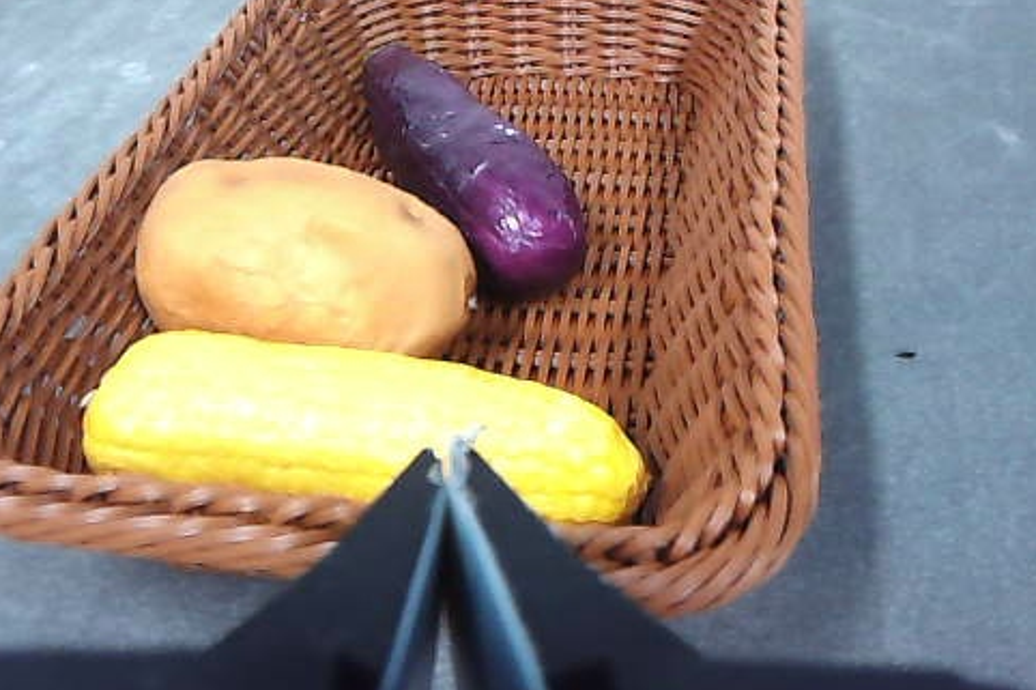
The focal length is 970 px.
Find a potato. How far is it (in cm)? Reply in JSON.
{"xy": [278, 250], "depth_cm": 23.6}
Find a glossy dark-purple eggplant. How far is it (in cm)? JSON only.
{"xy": [445, 145], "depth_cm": 28.9}
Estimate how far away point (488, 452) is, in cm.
20.7
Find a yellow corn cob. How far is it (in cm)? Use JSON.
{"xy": [192, 407], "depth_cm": 21.6}
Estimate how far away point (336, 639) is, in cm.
8.1
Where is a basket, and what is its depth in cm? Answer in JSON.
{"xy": [637, 41], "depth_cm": 37.9}
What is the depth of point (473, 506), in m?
0.11
